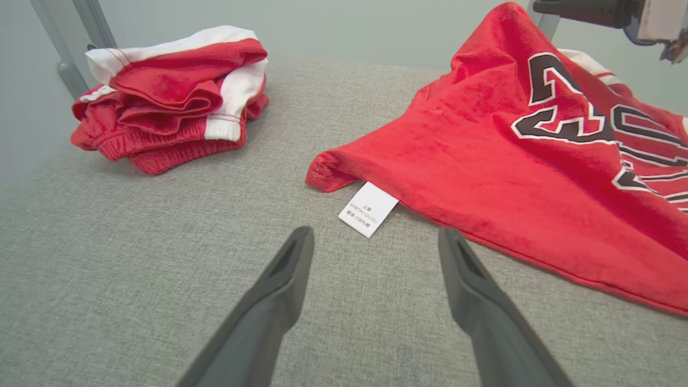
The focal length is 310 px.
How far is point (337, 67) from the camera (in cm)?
37.7
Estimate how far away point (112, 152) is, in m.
0.207
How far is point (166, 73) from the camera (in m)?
0.208
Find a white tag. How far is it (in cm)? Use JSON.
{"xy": [367, 208], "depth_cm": 20.2}
